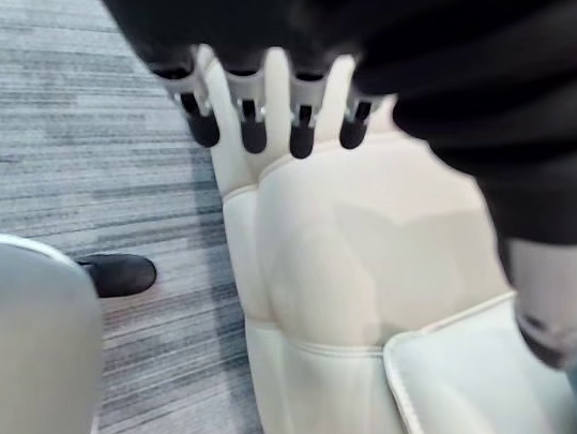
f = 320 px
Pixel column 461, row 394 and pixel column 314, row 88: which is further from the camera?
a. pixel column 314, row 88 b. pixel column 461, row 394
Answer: b
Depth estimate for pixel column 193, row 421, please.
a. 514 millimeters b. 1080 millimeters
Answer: a
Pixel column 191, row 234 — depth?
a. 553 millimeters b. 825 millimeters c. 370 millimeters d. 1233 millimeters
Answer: a
